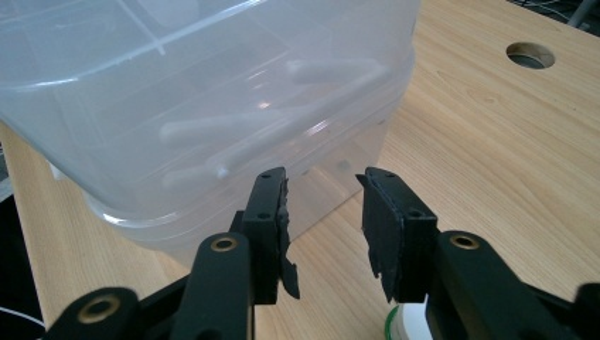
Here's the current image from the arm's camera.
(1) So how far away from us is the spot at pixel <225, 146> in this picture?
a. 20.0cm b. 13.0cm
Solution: b.
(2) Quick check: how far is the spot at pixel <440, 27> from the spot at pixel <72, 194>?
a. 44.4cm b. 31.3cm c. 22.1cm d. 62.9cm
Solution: a.
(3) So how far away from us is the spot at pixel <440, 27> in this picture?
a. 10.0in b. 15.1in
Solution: b.
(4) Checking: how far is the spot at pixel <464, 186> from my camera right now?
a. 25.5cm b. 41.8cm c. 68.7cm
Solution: a.
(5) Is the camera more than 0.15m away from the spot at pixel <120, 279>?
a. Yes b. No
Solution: a.
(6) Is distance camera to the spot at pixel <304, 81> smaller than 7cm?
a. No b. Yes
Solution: a.
